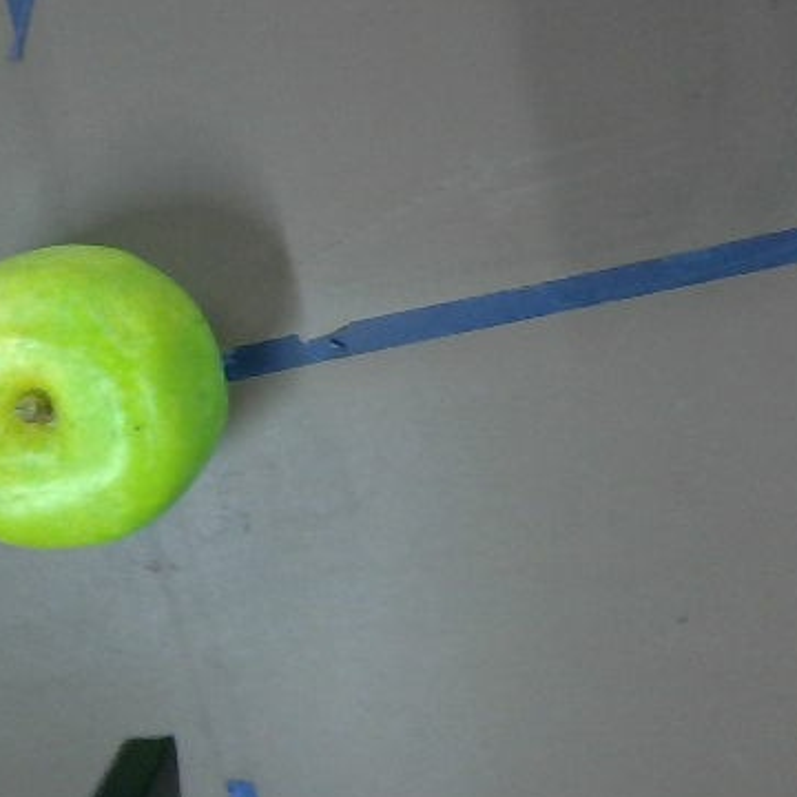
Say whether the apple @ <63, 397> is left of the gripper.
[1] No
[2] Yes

2

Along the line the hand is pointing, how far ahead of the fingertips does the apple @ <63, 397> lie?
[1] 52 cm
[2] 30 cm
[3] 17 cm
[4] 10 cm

4

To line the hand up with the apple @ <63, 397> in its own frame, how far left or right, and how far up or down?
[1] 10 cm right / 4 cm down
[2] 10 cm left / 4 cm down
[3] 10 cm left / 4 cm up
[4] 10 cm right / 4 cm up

3

